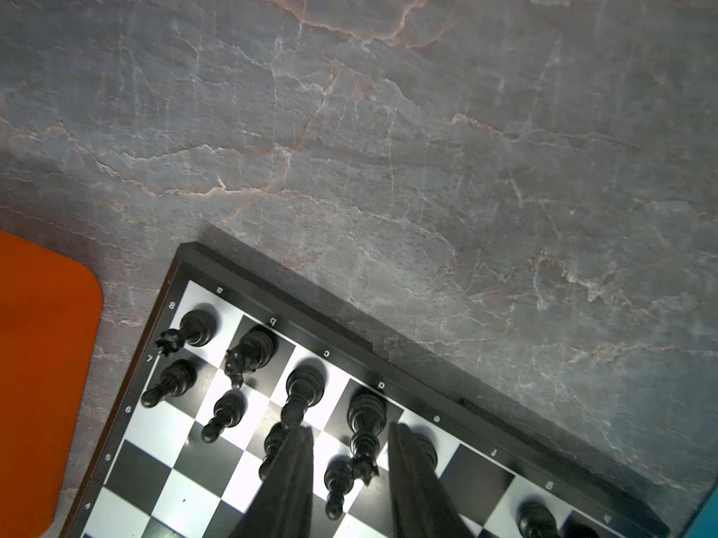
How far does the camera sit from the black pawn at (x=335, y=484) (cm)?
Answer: Roughly 15.2cm from the viewpoint.
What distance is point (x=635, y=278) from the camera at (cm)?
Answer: 15.8cm.
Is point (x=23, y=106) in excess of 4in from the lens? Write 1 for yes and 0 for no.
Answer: 1
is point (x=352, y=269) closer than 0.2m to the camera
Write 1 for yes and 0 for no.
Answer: 1
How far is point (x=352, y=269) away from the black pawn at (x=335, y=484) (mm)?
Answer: Just about 103mm.
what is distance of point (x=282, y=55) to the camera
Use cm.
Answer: The camera is 15.7cm from point (x=282, y=55).
